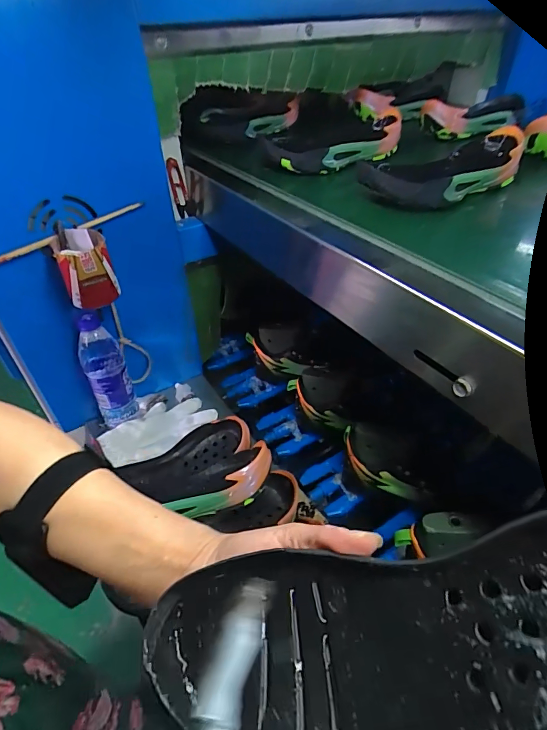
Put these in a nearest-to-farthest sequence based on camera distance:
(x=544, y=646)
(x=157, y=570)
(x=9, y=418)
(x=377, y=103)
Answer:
(x=544, y=646), (x=157, y=570), (x=9, y=418), (x=377, y=103)

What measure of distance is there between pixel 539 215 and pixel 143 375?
2.416ft

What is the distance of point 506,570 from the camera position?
0.593 ft

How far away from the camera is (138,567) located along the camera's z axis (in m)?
0.257

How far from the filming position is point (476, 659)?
170mm

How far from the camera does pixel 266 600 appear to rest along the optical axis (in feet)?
0.618

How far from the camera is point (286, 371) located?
0.816 m

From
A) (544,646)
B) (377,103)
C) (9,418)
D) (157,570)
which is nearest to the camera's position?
(544,646)

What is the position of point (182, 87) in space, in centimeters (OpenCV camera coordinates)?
(-13.2, -40.4, 59.7)

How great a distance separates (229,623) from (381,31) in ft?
2.904

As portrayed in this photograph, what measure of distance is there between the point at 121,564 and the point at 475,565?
0.204 metres

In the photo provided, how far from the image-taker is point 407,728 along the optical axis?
0.168 meters

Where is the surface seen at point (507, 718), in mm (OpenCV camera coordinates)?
(89, 134, 156)

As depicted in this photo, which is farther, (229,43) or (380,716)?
(229,43)

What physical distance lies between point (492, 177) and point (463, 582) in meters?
0.512

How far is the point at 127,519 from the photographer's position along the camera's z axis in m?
0.265

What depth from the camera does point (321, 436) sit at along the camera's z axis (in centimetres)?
75.0

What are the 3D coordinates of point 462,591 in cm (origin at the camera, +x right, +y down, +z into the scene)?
(8.5, 10.2, 18.5)

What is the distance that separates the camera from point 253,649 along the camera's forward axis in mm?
170

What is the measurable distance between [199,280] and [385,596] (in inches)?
25.23

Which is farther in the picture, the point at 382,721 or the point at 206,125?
the point at 206,125

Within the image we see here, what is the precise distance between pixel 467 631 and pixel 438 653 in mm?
16
